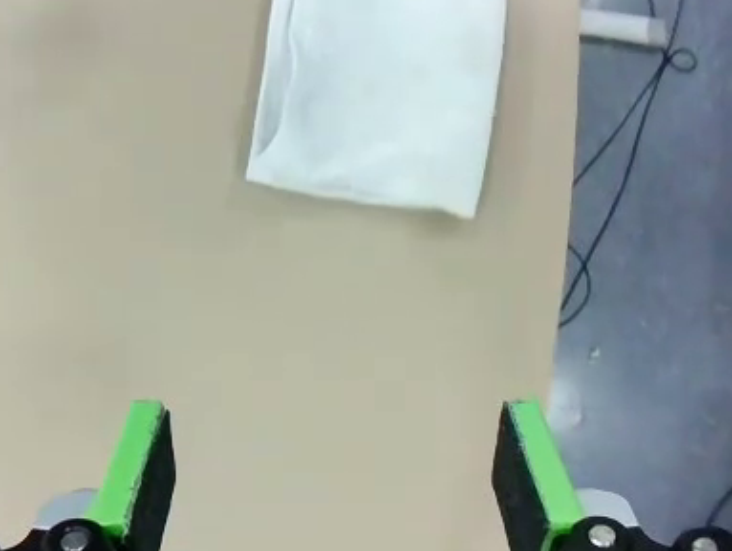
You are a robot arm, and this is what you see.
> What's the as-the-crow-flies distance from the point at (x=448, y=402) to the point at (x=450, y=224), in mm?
133 millimeters
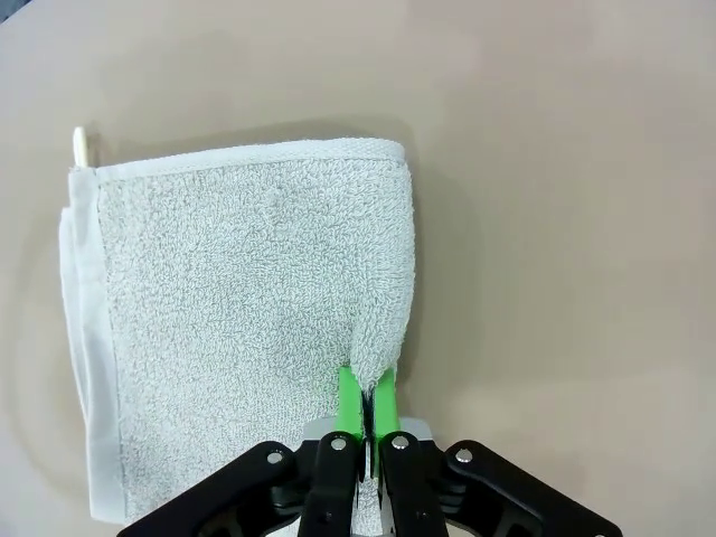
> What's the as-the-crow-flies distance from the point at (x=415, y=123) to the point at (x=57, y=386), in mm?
271 millimeters
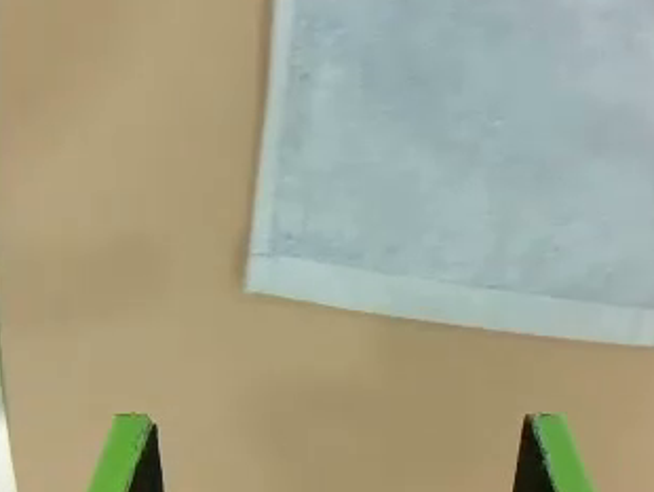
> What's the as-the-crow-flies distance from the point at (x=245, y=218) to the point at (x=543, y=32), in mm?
128 millimeters
